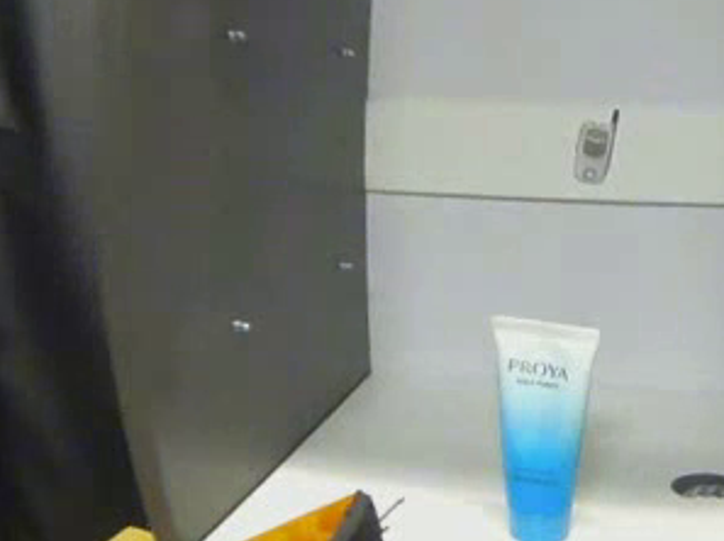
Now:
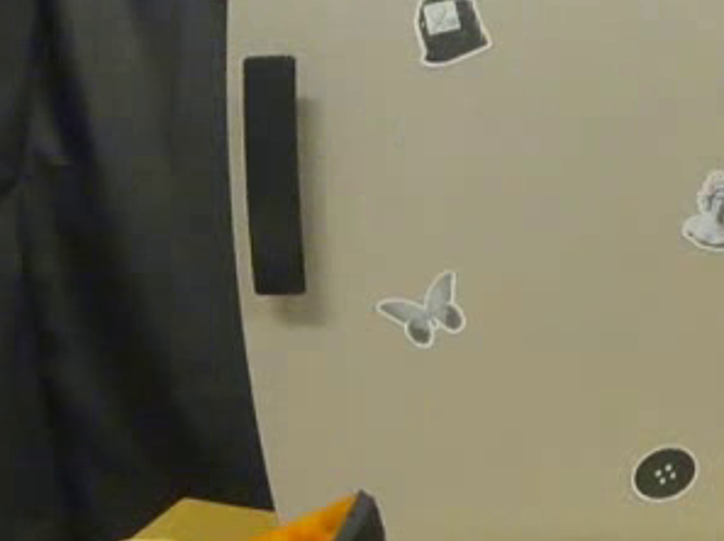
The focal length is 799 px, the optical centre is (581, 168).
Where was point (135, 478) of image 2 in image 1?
[78, 490]
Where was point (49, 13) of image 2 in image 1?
out of view
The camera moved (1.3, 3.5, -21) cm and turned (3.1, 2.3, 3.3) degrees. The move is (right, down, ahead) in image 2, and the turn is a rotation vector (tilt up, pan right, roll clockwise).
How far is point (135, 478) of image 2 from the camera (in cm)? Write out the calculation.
Same point in image 1: (78, 490)
Lens distortion: too large to triangulate
Estimated depth: about 95.6 cm
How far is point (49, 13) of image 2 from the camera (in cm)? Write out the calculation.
Same point in image 1: out of view, so can't triangulate
Estimated depth: about 100.3 cm
